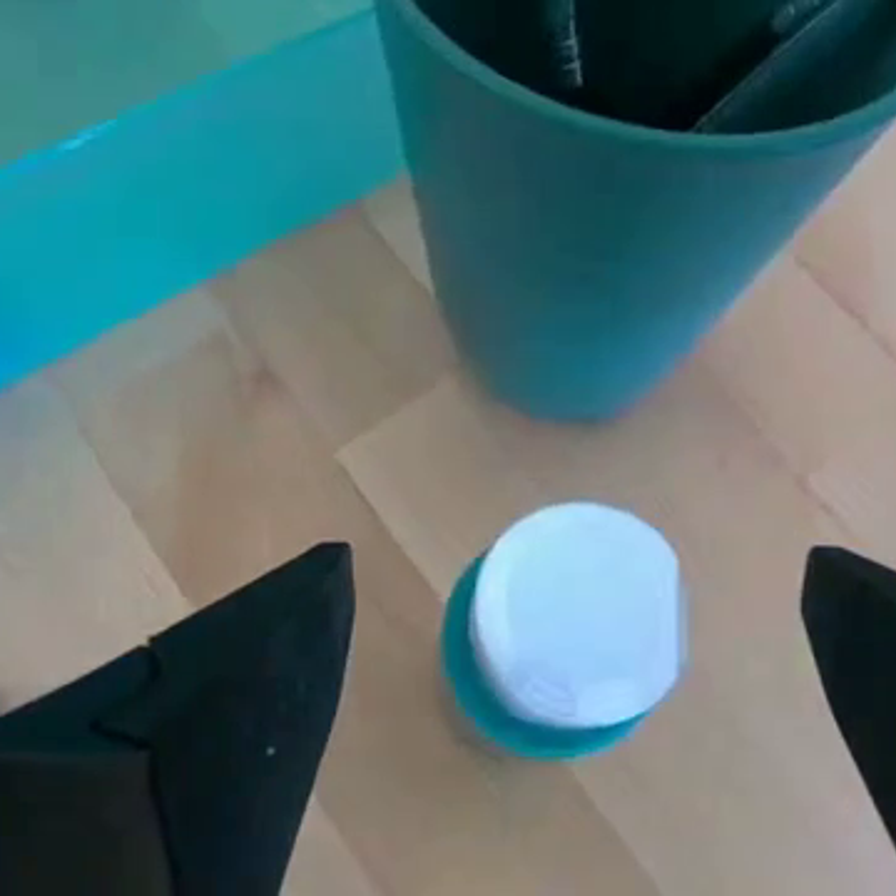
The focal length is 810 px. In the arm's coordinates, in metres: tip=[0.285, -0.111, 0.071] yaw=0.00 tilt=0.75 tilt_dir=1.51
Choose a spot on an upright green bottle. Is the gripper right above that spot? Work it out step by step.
Upright green bottle: pixel (571, 625)
Spot straight below the gripper: (589, 579)
Offset right in the picture ≈ -0.004 m
Offset up in the picture ≈ -0.008 m
Picture right, in the arm's axes = (cos(yaw), sin(yaw)) = (cos(0.00), sin(0.00)) = (1.000, 0.000)
Picture up, in the arm's axes = (-sin(yaw), cos(yaw)) = (0.000, 1.000)
Move = offset right · picture right + offset up · picture up = -0.004 · (1.000, 0.000) + (-0.008) · (0.000, 1.000) = (-0.004, -0.008) m
Goal = tip + move = (0.285, -0.111) + (-0.004, -0.008) = (0.281, -0.119) m
Length of the move = √((-0.004)² + (-0.008)²) = 0.009 m
Lined up (within 0.02 m)? 0.009 < 0.02, so yes
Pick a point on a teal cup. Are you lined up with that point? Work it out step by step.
Teal cup: pixel (665, 175)
Spot straight below the gripper: (589, 579)
Offset right in the picture ≈ 0.007 m
Offset up in the picture ≈ 0.044 m
Picture right, in the arm's axes = (cos(yaw), sin(yaw)) = (cos(0.00), sin(0.00)) = (1.000, 0.000)
Picture up, in the arm's axes = (-sin(yaw), cos(yaw)) = (0.000, 1.000)
Move = offset right · picture right + offset up · picture up = 0.007 · (1.000, 0.000) + 0.044 · (0.000, 1.000) = (0.007, 0.044) m
Goal = tip + move = (0.285, -0.111) + (0.007, 0.044) = (0.292, -0.067) m
Length of the move = √(0.007² + 0.044²) = 0.045 m
Lined up (within 0.02 m)? 0.045 ≥ 0.02, so no
